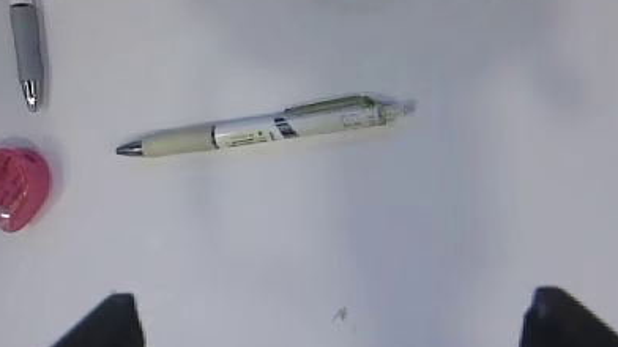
Under 520 mm from my fingertips to the pen at (353, 112)?

yes

